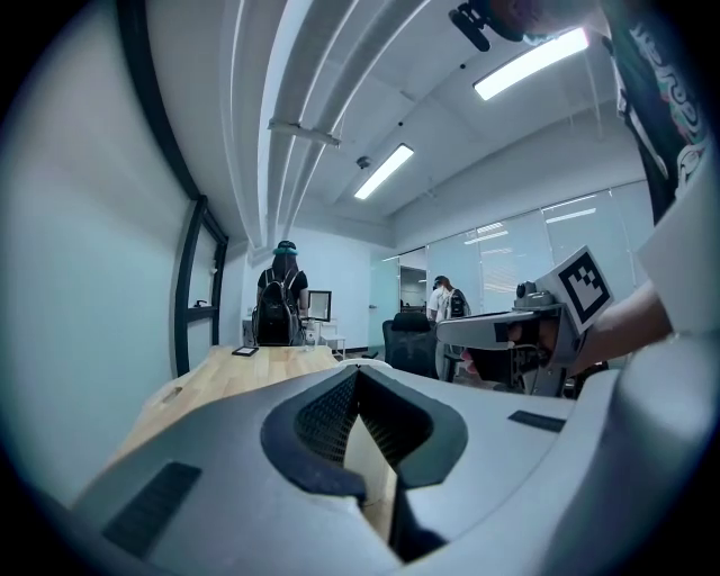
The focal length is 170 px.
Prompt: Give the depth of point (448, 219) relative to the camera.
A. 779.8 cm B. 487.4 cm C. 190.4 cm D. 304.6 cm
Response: D. 304.6 cm

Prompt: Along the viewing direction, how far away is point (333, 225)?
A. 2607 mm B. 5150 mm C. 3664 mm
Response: C. 3664 mm

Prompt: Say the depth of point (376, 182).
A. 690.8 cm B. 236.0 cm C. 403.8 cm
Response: B. 236.0 cm

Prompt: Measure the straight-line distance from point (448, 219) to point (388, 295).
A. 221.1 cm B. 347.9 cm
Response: A. 221.1 cm

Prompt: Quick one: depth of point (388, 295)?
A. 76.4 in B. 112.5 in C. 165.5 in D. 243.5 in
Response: C. 165.5 in

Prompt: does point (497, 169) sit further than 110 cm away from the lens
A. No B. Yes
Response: B. Yes

